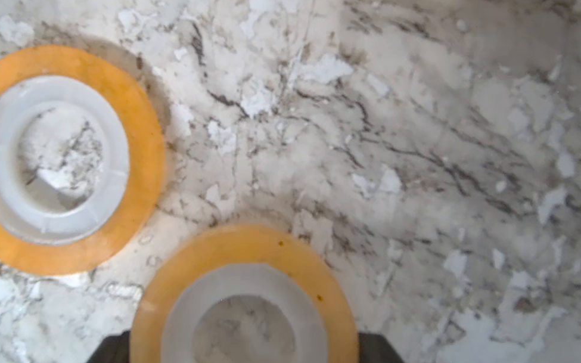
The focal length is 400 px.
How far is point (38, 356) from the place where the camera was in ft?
0.346

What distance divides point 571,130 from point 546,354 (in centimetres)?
5.5

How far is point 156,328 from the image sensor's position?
0.088 m

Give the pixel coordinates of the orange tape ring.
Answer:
[244, 254]

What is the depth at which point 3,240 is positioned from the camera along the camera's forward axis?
91 millimetres

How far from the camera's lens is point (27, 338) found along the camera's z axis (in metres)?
0.104

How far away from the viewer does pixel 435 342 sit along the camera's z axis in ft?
0.385

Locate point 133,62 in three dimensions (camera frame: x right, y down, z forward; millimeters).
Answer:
(-42, -29, 98)

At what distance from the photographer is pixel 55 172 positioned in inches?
3.93

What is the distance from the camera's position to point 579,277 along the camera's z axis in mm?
120

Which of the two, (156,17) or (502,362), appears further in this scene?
(502,362)

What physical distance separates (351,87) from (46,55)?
7.7cm

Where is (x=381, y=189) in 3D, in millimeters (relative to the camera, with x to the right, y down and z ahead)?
(23, 1, 110)

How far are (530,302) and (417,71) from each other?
6.4cm

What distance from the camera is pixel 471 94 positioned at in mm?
110

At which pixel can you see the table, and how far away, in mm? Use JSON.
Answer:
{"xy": [527, 102], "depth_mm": 112}

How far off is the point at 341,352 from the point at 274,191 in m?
0.038

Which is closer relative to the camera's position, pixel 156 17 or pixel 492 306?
pixel 156 17
